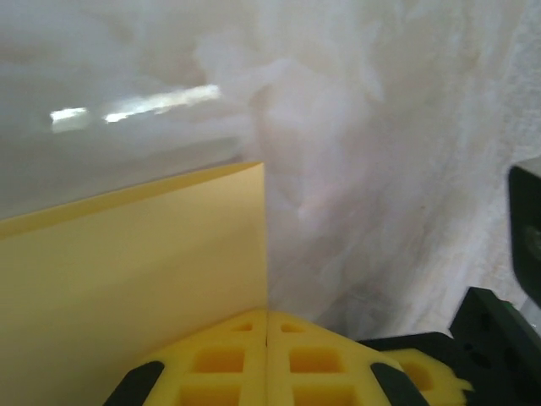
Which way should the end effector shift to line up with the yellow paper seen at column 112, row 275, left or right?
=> left
